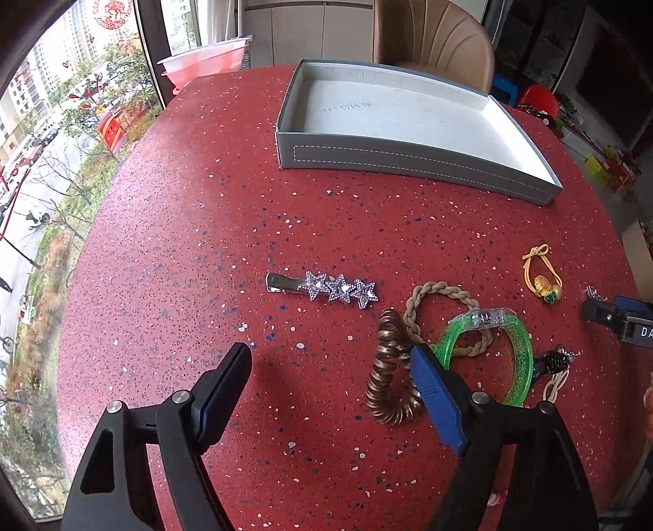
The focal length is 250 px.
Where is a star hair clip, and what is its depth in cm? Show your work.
Location: (334, 286)
Edges: (266, 276), (376, 296)
Span in pixels = √((376 - 266)² + (296 - 276)²) = 112 px
Real span ≈ 6.3 cm
Depth = focal length × real span / span in pixels = 250 × 6.3 / 112 = 14.1 cm
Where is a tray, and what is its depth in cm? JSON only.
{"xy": [366, 117], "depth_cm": 22.3}
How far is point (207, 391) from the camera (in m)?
0.073
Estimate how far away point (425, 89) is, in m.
0.267
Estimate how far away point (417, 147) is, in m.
0.159
